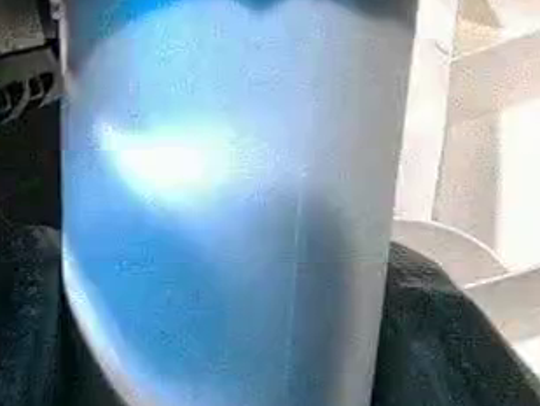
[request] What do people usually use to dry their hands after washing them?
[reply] A towel.
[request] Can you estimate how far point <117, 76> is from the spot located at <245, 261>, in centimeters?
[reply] 2.3 cm
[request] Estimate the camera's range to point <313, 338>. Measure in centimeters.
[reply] 7.6 cm
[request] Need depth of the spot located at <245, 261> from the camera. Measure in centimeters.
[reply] 7.2 cm
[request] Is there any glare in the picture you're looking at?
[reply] Yes, a bright white spot.
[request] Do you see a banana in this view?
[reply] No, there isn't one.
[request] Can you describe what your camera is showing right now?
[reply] A shiny, smooth blue-and-white object fills the middle of a blurry close-up, with dark material on both sides and bright, pale surfaces at the right.
